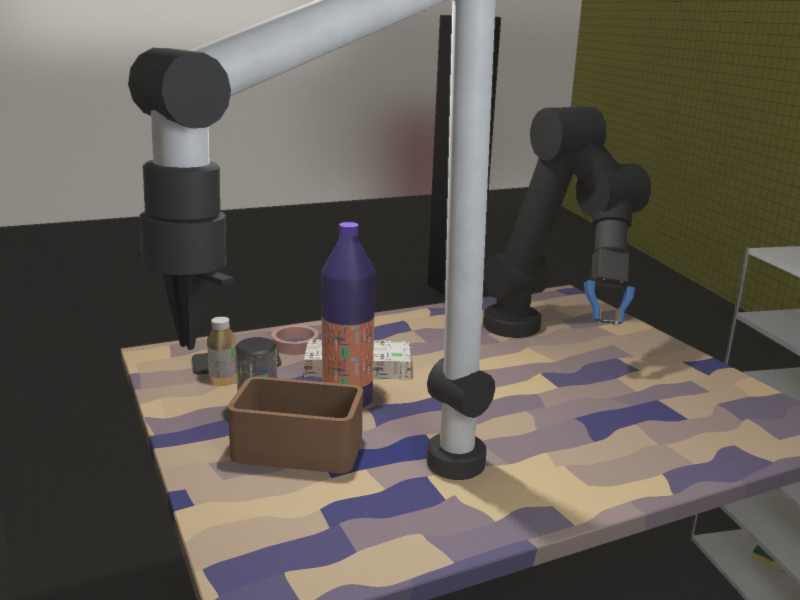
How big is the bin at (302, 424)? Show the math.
Physical size ≈ 19.5 cm
Edge pixels: (228, 418), (361, 430)
Size in pixels = sqrt((361 - 228)^2 + (430 - 418)^2) = 134 px
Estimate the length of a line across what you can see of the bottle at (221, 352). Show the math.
Physical size ≈ 12.4 cm
Edge pixels: (220, 317), (222, 385)
Size in pixels = sqrt((222 - 220)^2 + (385 - 317)^2) = 68 px
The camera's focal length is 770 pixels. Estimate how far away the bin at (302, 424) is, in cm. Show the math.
Depth = focal length * physical size / size in pixels = 770 * 19.5 / 134 = 112.1 cm
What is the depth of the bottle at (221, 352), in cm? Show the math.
Depth = focal length * physical size / size in pixels = 770 * 12.4 / 68 = 140.4 cm
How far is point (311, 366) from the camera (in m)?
1.406
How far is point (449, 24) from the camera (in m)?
3.750
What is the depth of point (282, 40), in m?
0.742
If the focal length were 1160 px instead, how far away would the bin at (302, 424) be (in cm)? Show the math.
Depth = focal length * physical size / size in pixels = 1160 * 19.5 / 134 = 168.8 cm
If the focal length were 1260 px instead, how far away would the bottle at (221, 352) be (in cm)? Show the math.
Depth = focal length * physical size / size in pixels = 1260 * 12.4 / 68 = 229.8 cm
